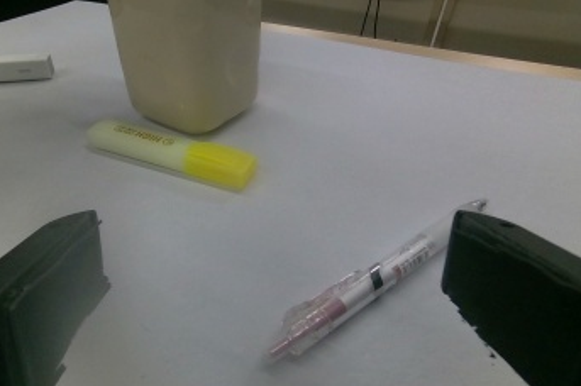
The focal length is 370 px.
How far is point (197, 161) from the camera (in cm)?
22.2
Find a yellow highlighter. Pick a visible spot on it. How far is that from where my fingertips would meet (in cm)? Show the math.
Where the fingertips would meet: pixel (267, 220), depth ≈ 11.2 cm
Yellow highlighter: pixel (171, 153), depth ≈ 22.9 cm
Ahead = object depth − fingertip depth = 22.9 − 11.2 = 11.7 cm
Right of the fingertips ≈ -5.0 cm
Down from the fingertips ≈ -3.5 cm
Straight-line distance = √(ahead² + right² + down²) = √(11.7² + (-5.0)² + (-3.5)²) = 13.2 cm
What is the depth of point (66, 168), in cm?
23.9
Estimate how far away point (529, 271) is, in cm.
6.6
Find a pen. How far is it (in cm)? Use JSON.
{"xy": [375, 278], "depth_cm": 15.8}
